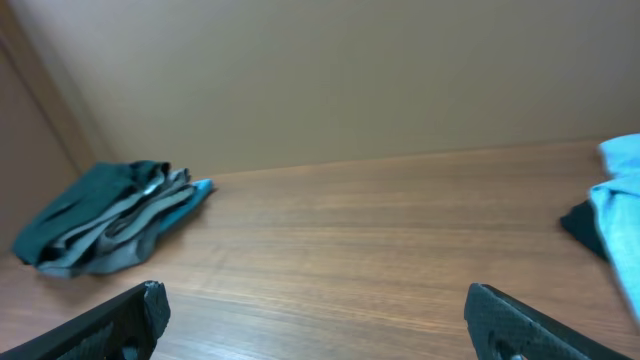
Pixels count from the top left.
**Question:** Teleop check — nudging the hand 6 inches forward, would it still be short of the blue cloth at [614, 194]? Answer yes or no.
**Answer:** Yes.

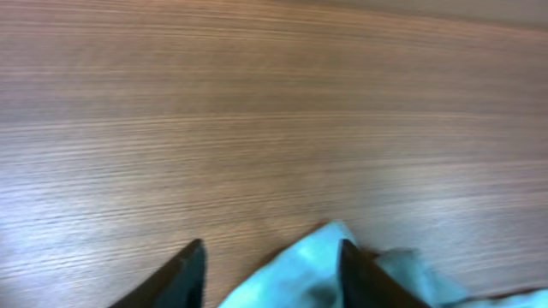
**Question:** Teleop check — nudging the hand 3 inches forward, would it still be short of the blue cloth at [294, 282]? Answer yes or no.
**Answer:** No.

